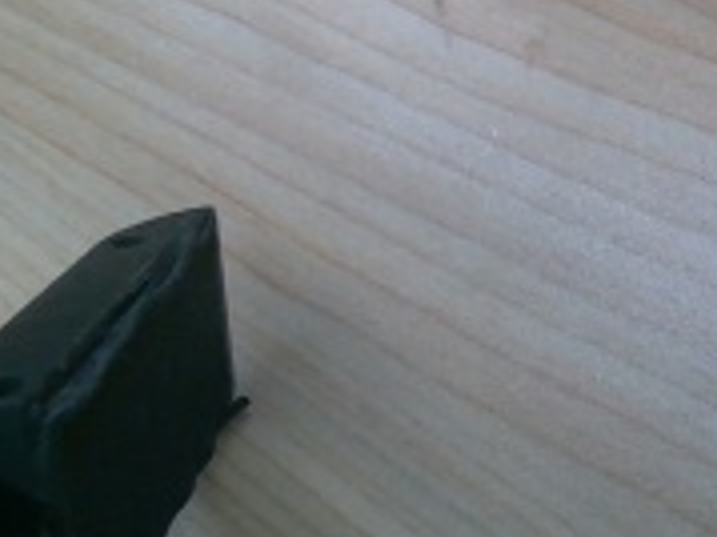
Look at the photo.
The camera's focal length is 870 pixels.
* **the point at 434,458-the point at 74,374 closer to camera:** the point at 74,374
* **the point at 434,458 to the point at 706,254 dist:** 4.2 centimeters
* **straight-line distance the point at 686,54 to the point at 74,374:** 9.2 centimeters
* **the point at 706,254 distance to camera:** 10.4 centimeters
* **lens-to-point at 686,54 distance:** 11.7 centimeters
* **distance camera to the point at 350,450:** 10.2 centimeters
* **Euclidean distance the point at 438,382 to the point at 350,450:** 1.2 centimeters
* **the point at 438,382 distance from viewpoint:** 10.3 centimeters
